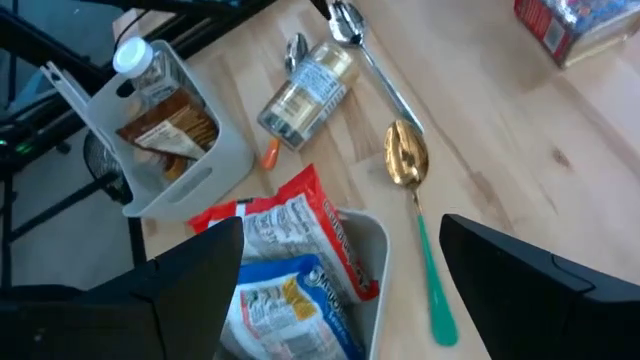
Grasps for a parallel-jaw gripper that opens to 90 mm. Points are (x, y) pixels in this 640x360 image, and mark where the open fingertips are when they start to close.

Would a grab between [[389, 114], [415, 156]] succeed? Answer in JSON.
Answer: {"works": false, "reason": "finger_hits_object"}

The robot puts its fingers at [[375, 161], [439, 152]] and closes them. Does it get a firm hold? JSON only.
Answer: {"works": true}

